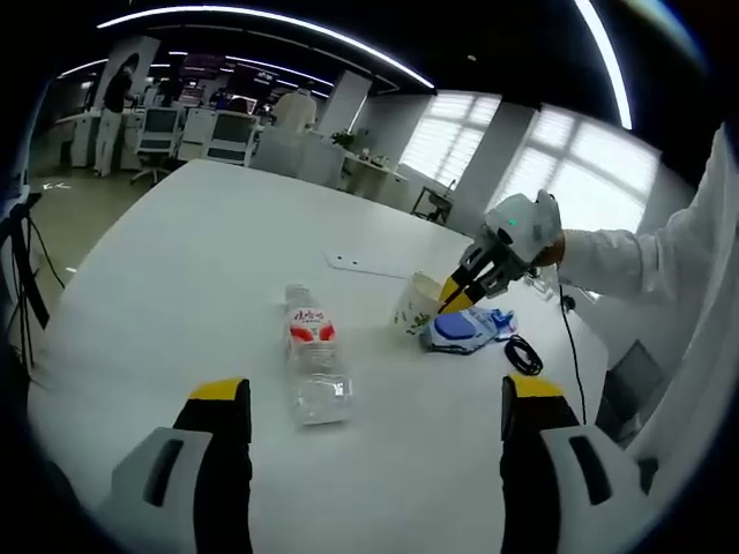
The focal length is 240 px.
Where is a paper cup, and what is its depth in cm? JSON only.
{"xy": [419, 305], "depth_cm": 32.3}
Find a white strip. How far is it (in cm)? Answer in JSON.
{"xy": [427, 83], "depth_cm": 349.3}
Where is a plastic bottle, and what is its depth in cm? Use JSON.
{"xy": [319, 380], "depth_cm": 19.9}
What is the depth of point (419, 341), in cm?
38.4
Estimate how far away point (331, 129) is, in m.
5.005
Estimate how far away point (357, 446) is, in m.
0.196
